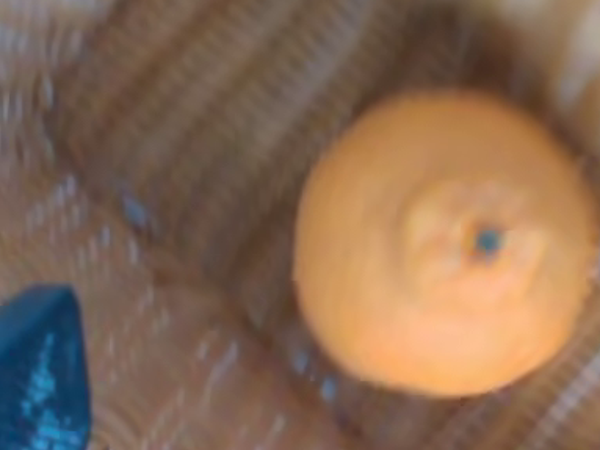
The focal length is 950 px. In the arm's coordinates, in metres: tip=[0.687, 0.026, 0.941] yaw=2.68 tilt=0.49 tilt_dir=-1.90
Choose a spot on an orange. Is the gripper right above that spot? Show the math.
Orange: pixel (450, 239)
Going straight down, the gripper lands at: (439, 263)
Offset right in the picture ≈ 0.003 m
Offset up in the picture ≈ 0.006 m
Picture right, in the arm's axes = (cos(yaw), sin(yaw)) = (cos(2.68), sin(2.68)) = (-0.895, 0.445)
Picture up, in the arm's axes = (-sin(yaw), cos(yaw)) = (-0.445, -0.895)
Move = offset right × picture right + offset up × picture up = 0.003 × (-0.895, 0.445) + 0.006 × (-0.445, -0.895) = (-0.005, -0.004) m
Goal = tip + move = (0.687, 0.026) + (-0.005, -0.004) = (0.682, 0.022) m
Length of the move = √((-0.005)² + (-0.004)²) = 0.006 m
Lined up (within 0.02 m)? 0.006 < 0.02, so yes
